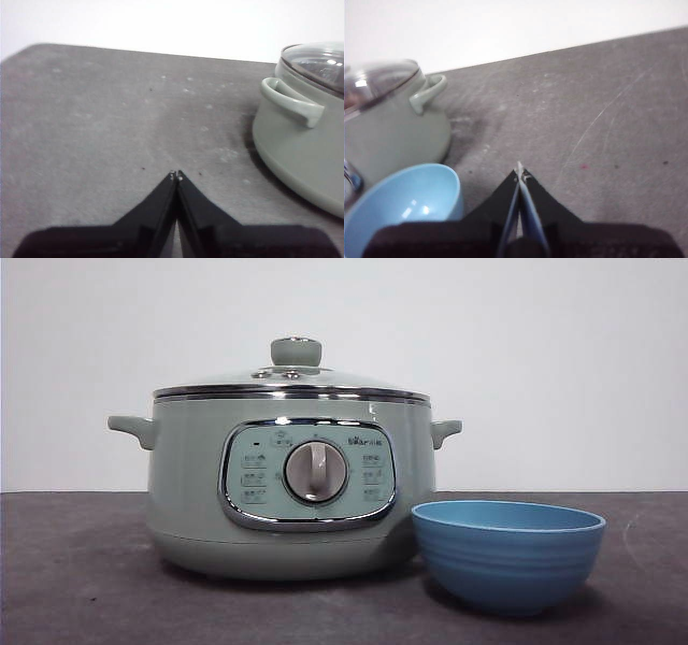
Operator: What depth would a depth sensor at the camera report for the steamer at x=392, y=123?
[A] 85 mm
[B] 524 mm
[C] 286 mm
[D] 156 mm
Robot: C
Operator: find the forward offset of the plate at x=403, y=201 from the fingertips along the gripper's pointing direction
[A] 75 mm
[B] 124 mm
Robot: B
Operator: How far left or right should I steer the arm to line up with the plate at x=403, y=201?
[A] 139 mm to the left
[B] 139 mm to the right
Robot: A
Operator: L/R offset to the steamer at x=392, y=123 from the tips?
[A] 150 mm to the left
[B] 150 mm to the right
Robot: A
